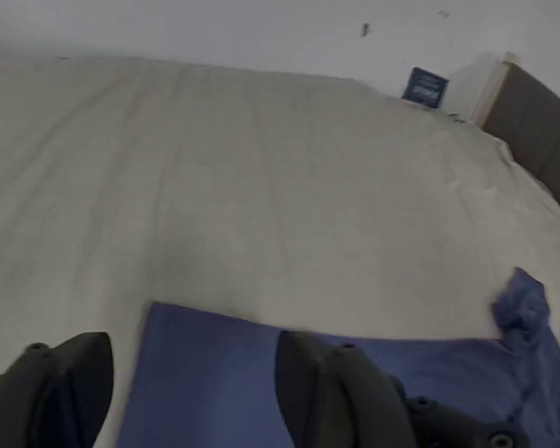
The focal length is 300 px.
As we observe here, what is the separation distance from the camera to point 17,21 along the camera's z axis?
17.86 inches

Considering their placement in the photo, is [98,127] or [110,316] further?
[98,127]

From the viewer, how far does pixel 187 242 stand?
282mm

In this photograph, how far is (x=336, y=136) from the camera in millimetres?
531

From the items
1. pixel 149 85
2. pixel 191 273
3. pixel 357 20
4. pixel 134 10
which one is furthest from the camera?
pixel 357 20

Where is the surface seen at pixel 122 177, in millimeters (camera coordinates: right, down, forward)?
(-183, -54, 309)

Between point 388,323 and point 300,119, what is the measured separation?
0.389 metres

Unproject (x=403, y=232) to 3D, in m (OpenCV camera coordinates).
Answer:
(0.176, 0.013, 0.404)

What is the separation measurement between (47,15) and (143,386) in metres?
0.907

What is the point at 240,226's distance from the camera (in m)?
0.317

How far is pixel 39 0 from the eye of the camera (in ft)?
1.450

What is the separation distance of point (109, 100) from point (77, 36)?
0.411m

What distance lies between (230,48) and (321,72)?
0.280 meters

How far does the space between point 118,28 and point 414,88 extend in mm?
951

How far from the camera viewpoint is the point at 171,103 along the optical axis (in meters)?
0.457

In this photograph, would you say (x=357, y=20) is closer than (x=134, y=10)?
No

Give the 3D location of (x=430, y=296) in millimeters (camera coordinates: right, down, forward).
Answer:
(191, 89, 342)

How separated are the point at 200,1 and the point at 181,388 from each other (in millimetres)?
809

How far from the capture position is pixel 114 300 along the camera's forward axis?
21.7 centimetres

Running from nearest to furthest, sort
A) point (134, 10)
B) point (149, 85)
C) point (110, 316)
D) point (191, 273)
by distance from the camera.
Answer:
point (110, 316) < point (191, 273) < point (149, 85) < point (134, 10)

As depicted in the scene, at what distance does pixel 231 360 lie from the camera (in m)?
0.222

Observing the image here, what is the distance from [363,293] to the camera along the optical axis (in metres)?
0.313

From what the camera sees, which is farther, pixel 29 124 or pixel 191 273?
pixel 29 124
